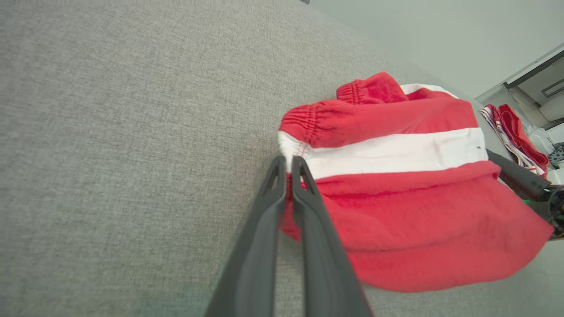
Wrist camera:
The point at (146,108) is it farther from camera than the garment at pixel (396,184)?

No.

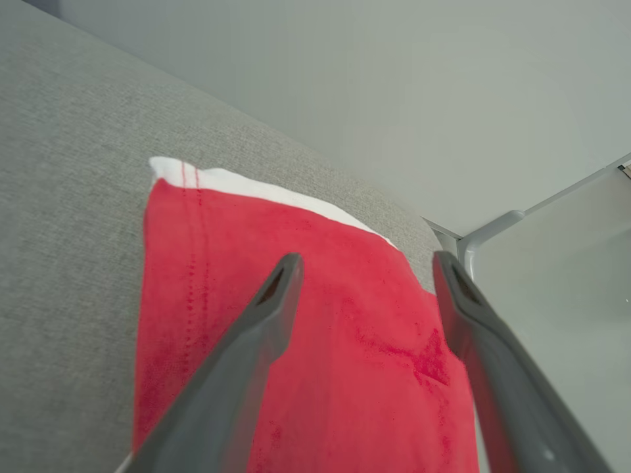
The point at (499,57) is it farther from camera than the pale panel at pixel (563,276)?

No.

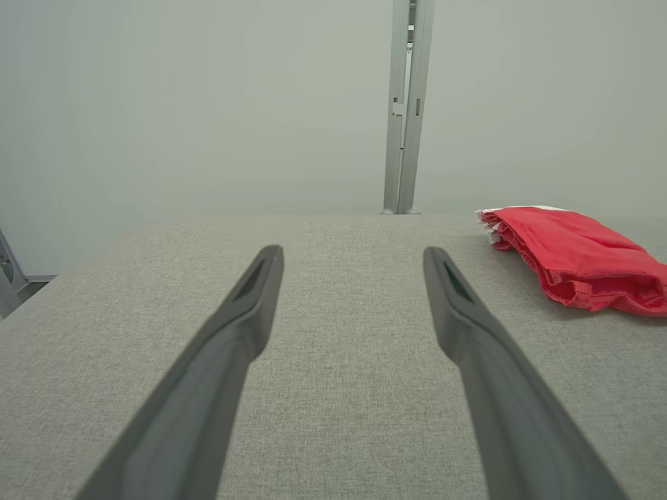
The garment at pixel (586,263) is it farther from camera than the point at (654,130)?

No.

